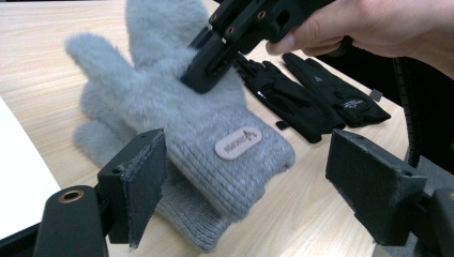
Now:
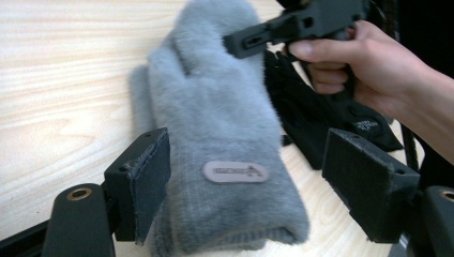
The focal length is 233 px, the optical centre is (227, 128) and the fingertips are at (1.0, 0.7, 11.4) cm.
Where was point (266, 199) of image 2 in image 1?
[271, 152]
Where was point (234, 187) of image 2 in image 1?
[247, 154]
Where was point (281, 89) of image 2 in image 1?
[272, 88]
